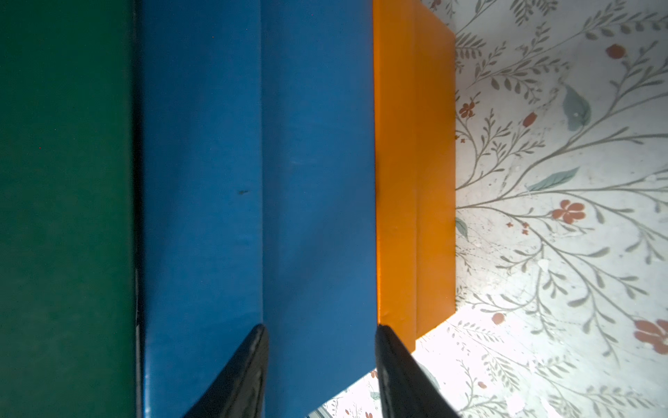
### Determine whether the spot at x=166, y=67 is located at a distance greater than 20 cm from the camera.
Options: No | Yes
No

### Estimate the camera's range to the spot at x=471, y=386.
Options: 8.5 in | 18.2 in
8.5 in

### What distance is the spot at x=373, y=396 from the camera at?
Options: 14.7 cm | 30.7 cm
30.7 cm

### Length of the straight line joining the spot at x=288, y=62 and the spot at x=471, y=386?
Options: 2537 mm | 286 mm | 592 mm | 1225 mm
286 mm

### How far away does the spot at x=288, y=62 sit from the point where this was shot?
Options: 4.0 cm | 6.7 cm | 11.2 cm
11.2 cm

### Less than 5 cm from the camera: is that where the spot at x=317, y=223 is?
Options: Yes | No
No

